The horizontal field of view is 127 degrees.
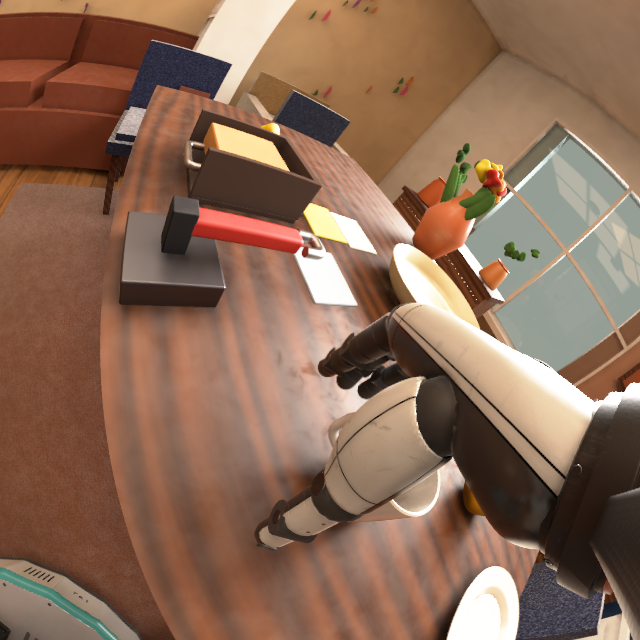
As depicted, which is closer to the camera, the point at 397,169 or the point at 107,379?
the point at 107,379

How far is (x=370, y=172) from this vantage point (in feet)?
11.448

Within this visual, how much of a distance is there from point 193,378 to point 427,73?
12.414 ft

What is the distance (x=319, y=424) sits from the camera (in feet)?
1.071

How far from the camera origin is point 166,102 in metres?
0.618

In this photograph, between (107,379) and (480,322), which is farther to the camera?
(480,322)

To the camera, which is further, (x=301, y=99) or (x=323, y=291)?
(x=301, y=99)

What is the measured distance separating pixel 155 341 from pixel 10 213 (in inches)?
60.16

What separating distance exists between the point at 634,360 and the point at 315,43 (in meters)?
4.029

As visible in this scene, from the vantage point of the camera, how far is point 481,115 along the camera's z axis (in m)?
2.462

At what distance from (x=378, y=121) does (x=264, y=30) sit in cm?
213.8

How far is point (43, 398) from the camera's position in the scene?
1.981 feet

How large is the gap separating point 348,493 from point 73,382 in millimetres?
1038

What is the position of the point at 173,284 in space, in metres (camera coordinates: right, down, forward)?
(-0.153, -0.037, 0.274)

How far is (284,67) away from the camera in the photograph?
76.69 inches

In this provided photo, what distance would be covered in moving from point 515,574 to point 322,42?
3.445m

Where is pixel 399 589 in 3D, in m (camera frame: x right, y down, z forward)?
(0.096, 0.325, 0.231)

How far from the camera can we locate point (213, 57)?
100.2 cm

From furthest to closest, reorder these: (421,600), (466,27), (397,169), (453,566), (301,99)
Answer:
(397,169) → (466,27) → (301,99) → (453,566) → (421,600)

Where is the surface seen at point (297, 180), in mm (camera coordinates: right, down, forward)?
(-40, -247, 469)

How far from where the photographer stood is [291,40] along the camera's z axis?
1713 millimetres

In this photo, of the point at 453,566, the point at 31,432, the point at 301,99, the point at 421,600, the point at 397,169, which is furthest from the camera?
the point at 397,169

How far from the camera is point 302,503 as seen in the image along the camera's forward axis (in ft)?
0.421
